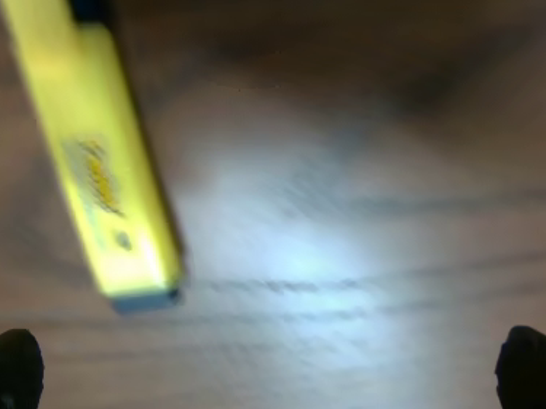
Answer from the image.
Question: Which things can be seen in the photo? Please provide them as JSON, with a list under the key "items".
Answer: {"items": ["yellow highlighter-like object with dark ends", "brown wood-grain surface", "two black gripper tips"]}

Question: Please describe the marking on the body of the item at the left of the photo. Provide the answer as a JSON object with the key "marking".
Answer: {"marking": "a blurred printed logo or lettering, with a small dark spot near it"}

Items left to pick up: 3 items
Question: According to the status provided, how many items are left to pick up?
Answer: 3 items

Question: How far must you still advance to be level with the highlighter near (92, 152), in cm? A rough figure will do.
Answer: 5 cm

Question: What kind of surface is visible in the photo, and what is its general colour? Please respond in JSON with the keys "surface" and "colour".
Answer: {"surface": "wood-grain surface", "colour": "brown"}

Question: To point directly at the highlighter near (92, 152), which way does the arm need to shift in the wrist camera view, upward or downward?
Answer: up

